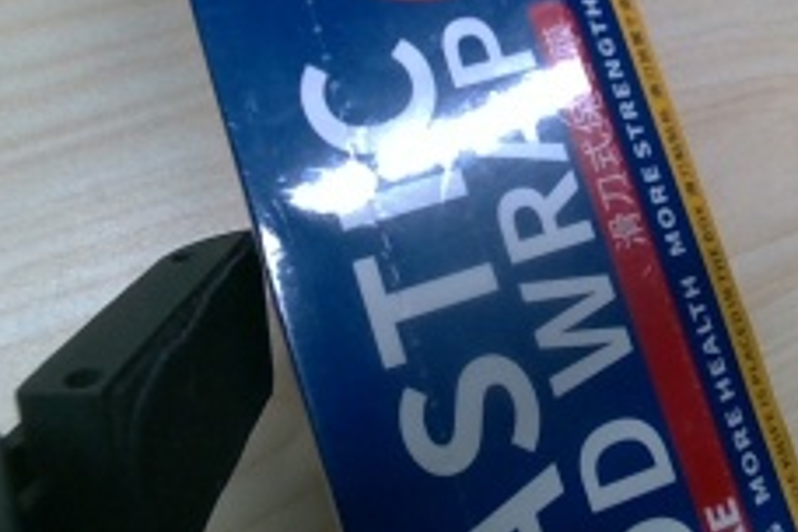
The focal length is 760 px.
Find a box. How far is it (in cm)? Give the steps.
Location: (509, 330)
Edges: (273, 287), (682, 165)
Span in pixels = √((682 − 273)² + (287 − 165)²) = 427 px
Actual span ≈ 4.7 cm
Distance = focal length × actual span / span in pixels = 760 × 4.7 / 427 = 8.4 cm
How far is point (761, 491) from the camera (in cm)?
8.2
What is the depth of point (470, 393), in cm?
7.7
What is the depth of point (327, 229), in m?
0.077
